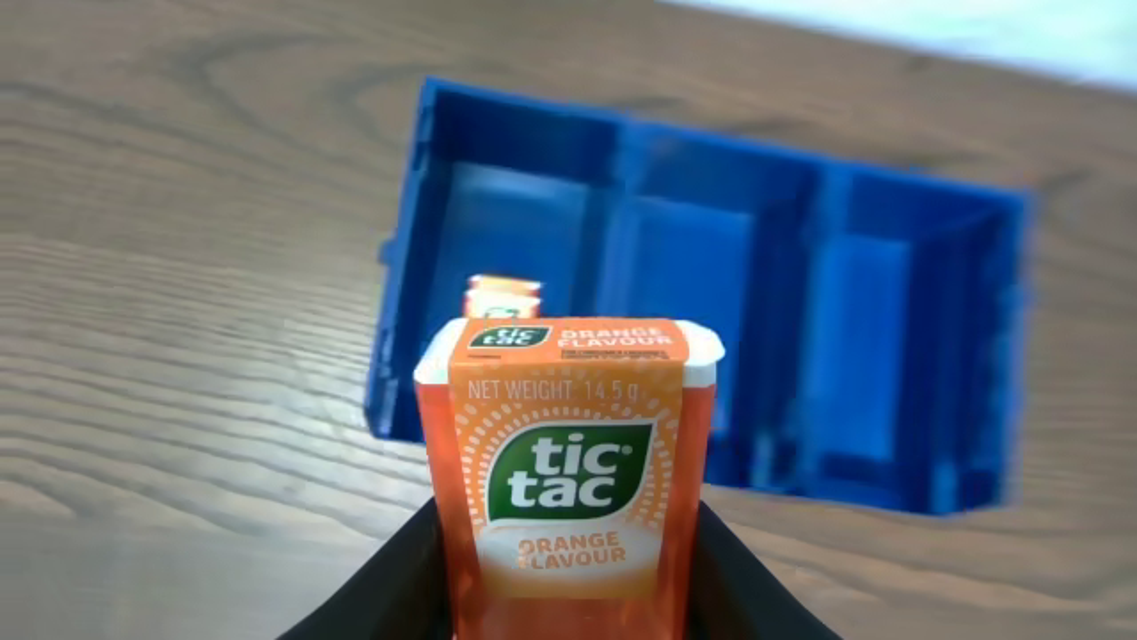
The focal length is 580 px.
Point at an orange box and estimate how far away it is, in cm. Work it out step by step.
Pixel: (565, 402)
Endpoints: (432, 479), (700, 479)
Apparent span = 700 − 432 = 268 px
Physical span ≈ 3.5 cm
Distance = focal length × physical span / apparent span = 580 × 3.5 / 268 = 7.6 cm
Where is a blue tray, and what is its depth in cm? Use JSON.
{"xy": [800, 294], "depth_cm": 29.5}
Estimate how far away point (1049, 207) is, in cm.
38.6
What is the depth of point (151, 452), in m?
0.310
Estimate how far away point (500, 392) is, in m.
0.069
